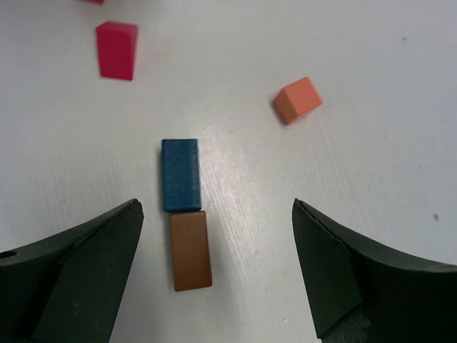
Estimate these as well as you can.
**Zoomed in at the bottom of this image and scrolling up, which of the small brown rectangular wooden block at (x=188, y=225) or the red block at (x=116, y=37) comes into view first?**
the small brown rectangular wooden block

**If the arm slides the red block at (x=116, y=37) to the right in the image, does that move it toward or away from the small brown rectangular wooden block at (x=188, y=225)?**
toward

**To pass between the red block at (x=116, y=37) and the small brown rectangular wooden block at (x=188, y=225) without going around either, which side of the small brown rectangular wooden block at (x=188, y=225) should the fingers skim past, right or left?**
left

